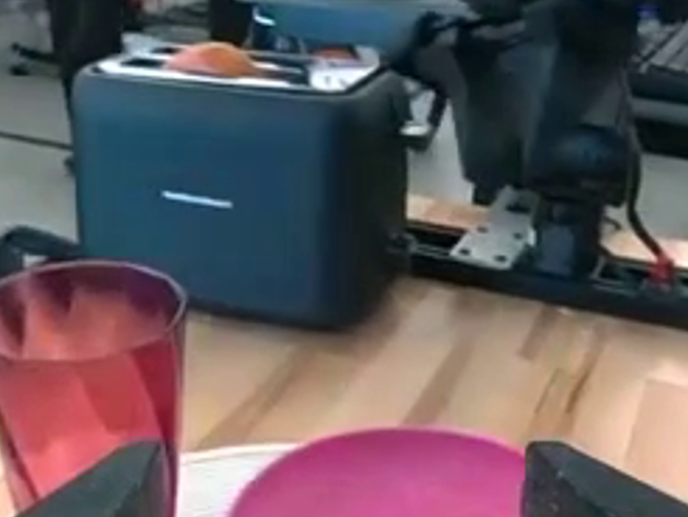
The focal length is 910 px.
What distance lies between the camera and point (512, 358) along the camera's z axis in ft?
2.187

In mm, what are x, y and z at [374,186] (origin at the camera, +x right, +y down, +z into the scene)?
(20, -50, 658)

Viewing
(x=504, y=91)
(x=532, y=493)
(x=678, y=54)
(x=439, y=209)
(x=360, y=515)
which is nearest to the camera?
(x=532, y=493)

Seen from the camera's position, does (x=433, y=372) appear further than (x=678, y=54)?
No

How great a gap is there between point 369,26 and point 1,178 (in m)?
2.668

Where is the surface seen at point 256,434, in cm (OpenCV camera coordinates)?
(-5.5, 11.0, 56.1)

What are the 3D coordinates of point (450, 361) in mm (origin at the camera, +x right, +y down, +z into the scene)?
(75, 74, 658)

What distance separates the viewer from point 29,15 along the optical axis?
5.581 metres

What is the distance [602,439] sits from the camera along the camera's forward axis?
0.579 metres

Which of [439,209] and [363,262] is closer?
[363,262]

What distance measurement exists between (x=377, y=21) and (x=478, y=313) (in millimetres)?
522

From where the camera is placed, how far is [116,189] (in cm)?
67.1

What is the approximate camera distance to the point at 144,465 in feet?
0.308

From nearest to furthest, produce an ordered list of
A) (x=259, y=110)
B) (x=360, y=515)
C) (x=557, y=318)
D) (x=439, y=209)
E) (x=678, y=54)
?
(x=360, y=515), (x=259, y=110), (x=557, y=318), (x=439, y=209), (x=678, y=54)

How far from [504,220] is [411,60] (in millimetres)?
319

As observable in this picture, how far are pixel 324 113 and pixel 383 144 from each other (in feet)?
0.201

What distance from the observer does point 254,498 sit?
1.518 ft

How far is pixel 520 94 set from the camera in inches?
20.95

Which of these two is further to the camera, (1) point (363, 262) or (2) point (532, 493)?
(1) point (363, 262)

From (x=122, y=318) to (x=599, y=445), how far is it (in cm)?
32.1

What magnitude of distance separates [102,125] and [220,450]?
10.41 inches

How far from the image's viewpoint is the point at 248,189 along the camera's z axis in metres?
0.638

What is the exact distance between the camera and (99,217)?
0.686 meters
